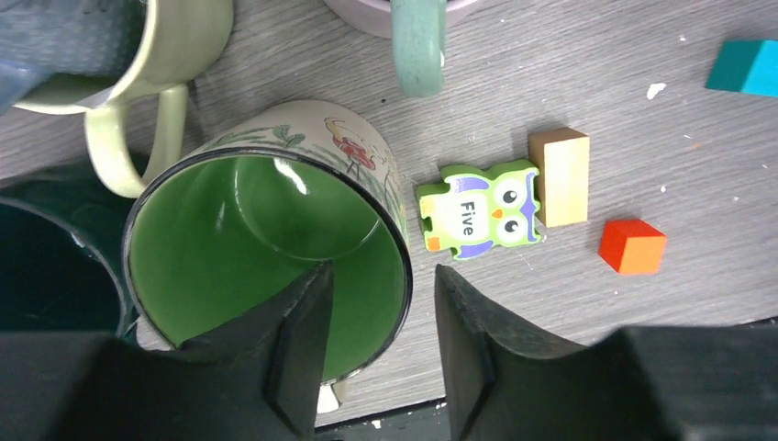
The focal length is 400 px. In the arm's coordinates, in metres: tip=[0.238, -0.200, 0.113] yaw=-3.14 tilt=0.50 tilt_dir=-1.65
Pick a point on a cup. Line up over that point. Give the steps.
Cup: at (187, 25)
Where the gripper would land: (377, 191)
Gap right in the picture ~ -0.073 m
Gap up in the picture ~ 0.087 m
Picture right, in the arm's axes = (cos(yaw), sin(yaw)) = (cos(-3.14), sin(-3.14)) = (-1.000, -0.002)
Picture up, in the arm's axes = (-sin(yaw), cos(yaw)) = (0.002, -1.000)
Move = gap right * picture right + gap up * picture up = -0.073 * (-1.000, -0.002) + 0.087 * (0.002, -1.000) = (0.073, -0.087) m
Target = tip + move = (0.238, -0.200) + (0.073, -0.087) = (0.311, -0.287) m
Length of the move = sqrt(0.073**2 + (-0.087)**2) = 0.114 m
Already lined up (within 0.02 m)? 0.114 >= 0.02, so no
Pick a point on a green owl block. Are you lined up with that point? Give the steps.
Green owl block: at (479, 207)
Where the gripper would land: (377, 191)
Gap right in the picture ~ 0.058 m
Gap up in the picture ~ -0.004 m
Picture right, in the arm's axes = (cos(yaw), sin(yaw)) = (cos(-3.14), sin(-3.14)) = (-1.000, -0.002)
Picture up, in the arm's axes = (-sin(yaw), cos(yaw)) = (0.002, -1.000)
Move = gap right * picture right + gap up * picture up = 0.058 * (-1.000, -0.002) + (-0.004) * (0.002, -1.000) = (-0.058, 0.004) m
Target = tip + move = (0.238, -0.200) + (-0.058, 0.004) = (0.180, -0.196) m
Length of the move = sqrt((-0.058)**2 + 0.004**2) = 0.058 m
Lined up (within 0.02 m)? 0.058 >= 0.02, so no
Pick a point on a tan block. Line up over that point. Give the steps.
Tan block: at (558, 146)
Where the gripper would land: (377, 191)
Gap right in the picture ~ 0.095 m
Gap up in the picture ~ 0.033 m
Picture right, in the arm's axes = (cos(yaw), sin(yaw)) = (cos(-3.14), sin(-3.14)) = (-1.000, -0.002)
Picture up, in the arm's axes = (-sin(yaw), cos(yaw)) = (0.002, -1.000)
Move = gap right * picture right + gap up * picture up = 0.095 * (-1.000, -0.002) + 0.033 * (0.002, -1.000) = (-0.095, -0.033) m
Target = tip + move = (0.238, -0.200) + (-0.095, -0.033) = (0.143, -0.233) m
Length of the move = sqrt((-0.095)**2 + (-0.033)**2) = 0.101 m
Already lined up (within 0.02 m)? 0.101 >= 0.02, so no
